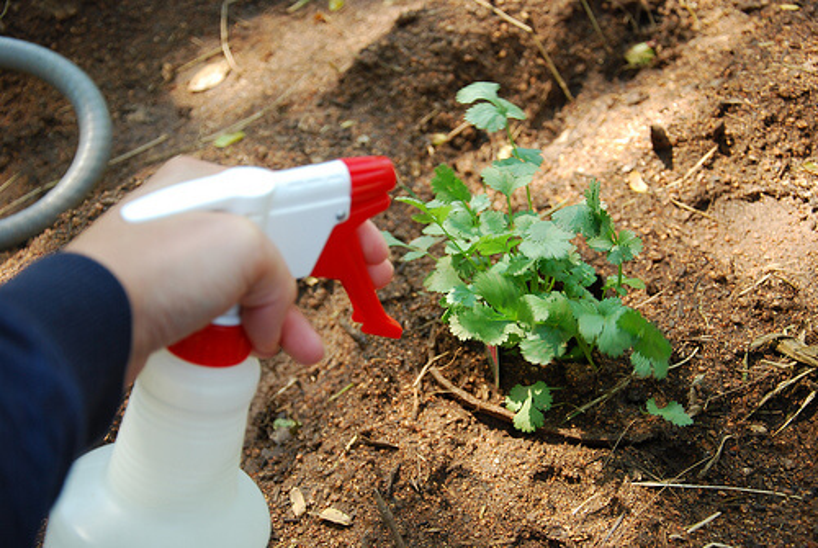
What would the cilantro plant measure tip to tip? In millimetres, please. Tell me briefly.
Maybe 175 mm.
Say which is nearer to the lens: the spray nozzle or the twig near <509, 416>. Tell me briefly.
Going with the spray nozzle.
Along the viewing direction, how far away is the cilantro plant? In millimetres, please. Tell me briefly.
Its depth is about 586 mm.
